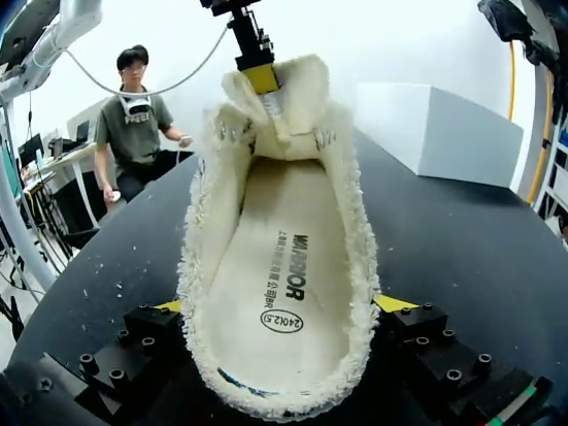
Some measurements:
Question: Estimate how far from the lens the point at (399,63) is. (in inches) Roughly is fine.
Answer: 31

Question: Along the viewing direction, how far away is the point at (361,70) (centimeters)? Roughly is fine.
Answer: 91

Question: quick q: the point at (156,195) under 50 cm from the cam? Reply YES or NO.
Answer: YES

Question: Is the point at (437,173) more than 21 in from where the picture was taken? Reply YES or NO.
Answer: NO

